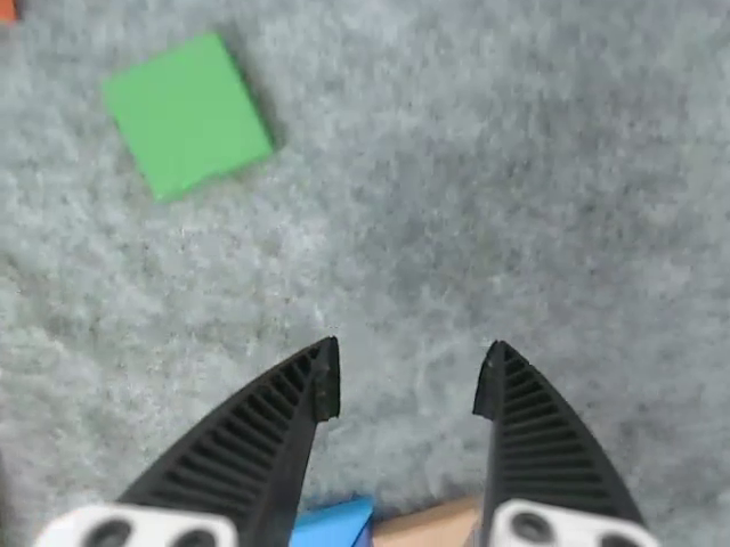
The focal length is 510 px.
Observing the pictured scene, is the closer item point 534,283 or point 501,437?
point 501,437

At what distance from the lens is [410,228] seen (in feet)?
0.499

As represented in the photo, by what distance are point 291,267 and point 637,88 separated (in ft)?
0.372

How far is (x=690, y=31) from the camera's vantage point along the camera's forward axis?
0.487ft

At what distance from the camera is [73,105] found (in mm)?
149

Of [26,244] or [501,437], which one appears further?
[26,244]

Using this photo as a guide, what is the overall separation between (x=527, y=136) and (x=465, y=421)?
8.7 cm

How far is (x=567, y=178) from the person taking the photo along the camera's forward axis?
0.496 feet

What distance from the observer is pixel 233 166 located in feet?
0.466

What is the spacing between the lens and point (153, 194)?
15.1cm

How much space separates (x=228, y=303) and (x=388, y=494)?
7.6 centimetres

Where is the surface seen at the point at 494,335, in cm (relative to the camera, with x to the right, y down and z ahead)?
(3.6, 1.9, 15.5)

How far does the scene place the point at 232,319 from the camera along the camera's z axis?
0.507ft

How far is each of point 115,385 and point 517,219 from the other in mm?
130

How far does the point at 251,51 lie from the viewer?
0.488 feet

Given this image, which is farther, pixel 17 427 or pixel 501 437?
pixel 17 427

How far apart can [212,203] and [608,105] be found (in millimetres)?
119

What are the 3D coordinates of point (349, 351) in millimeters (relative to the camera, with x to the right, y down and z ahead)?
(-8, 23, 155)

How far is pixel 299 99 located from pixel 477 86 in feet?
0.170

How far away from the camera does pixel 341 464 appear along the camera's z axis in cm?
15.8

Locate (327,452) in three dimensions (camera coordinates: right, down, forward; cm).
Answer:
(-1.5, 5.5, 15.8)
